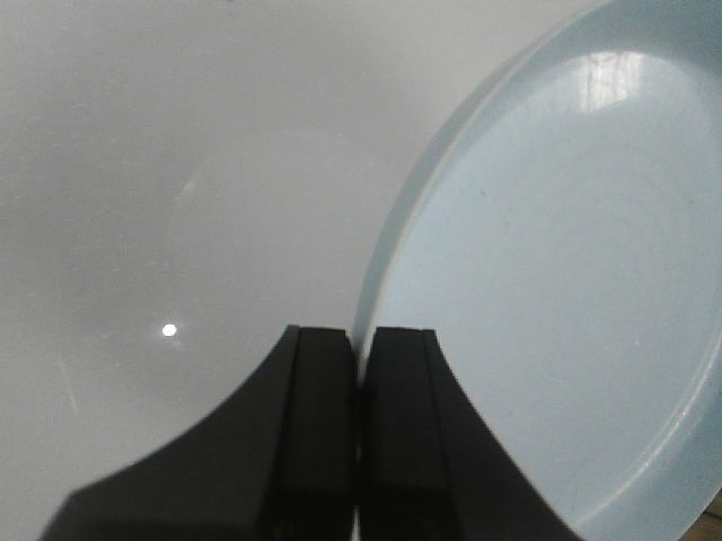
| pixel (510, 372) camera depth | 156 mm. |
| pixel (565, 234) distance from lens | 148 mm. |
| pixel (658, 308) observed depth | 176 mm. |
